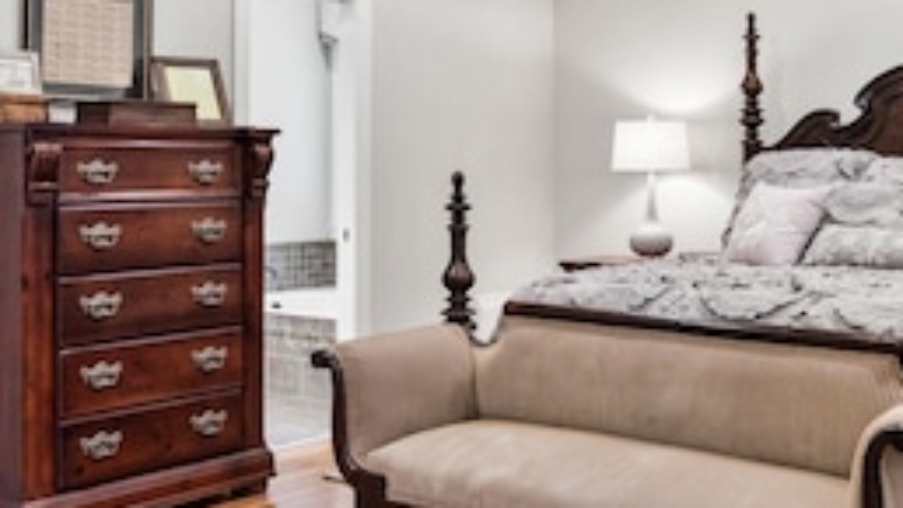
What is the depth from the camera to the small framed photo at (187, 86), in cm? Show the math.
Edge pixels: (152, 92), (227, 92)
Real size across the line of sight ≈ 29.2 cm
Size in the image = 227 - 152 = 75 px
Focal length ≈ 1210 px
Depth = focal length × real size / size in the image = 1210 × 29.2 / 75 = 471.1 cm
